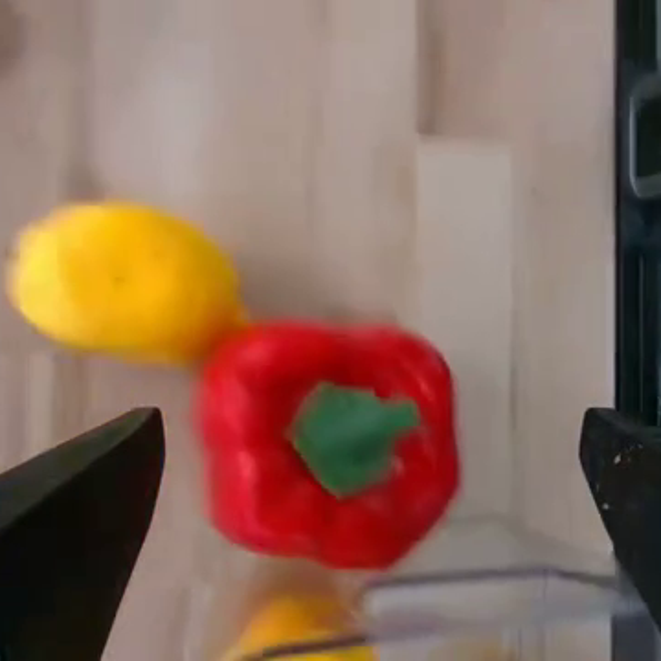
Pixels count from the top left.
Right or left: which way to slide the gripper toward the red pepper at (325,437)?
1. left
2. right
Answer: 1. left
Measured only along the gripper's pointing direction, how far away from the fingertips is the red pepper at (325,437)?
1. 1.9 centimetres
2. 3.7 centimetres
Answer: 2. 3.7 centimetres
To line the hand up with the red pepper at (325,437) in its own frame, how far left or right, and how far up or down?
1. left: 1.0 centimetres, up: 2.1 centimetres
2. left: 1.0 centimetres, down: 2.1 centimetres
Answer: 2. left: 1.0 centimetres, down: 2.1 centimetres
